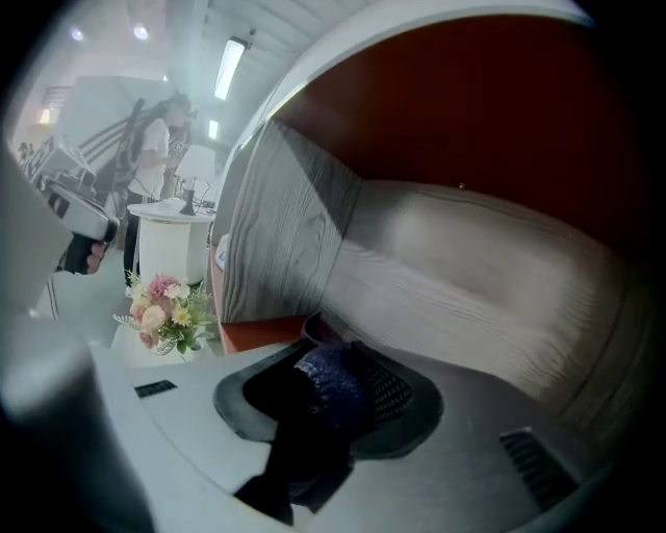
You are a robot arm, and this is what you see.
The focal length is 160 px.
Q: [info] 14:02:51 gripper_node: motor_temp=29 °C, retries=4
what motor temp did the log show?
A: the log showed a motor temp of 29 °c.
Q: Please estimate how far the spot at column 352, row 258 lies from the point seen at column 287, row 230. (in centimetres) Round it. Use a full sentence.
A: The real-world distance between the spot at column 352, row 258 and the point seen at column 287, row 230 is approximately 9 cm.
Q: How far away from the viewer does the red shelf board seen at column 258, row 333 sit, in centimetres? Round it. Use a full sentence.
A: The red shelf board seen at column 258, row 333 has a depth from the camera of 15 cm.
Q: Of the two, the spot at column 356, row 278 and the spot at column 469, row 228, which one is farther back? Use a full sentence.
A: Given the spot at column 356, row 278 and the spot at column 469, row 228, the farther one from the lens is the spot at column 356, row 278.
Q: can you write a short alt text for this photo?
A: a fisheye view of a wood-grain compartment with a reddish-brown panel, with flowers, a lamp and a person off to the left.
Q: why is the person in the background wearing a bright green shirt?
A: the shirt is actually white, not bright green.
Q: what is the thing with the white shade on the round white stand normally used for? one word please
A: lighting
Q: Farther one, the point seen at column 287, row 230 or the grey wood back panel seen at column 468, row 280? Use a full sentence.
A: For the point seen at column 287, row 230 versus the grey wood back panel seen at column 468, row 280, the deeper object is the point seen at column 287, row 230.
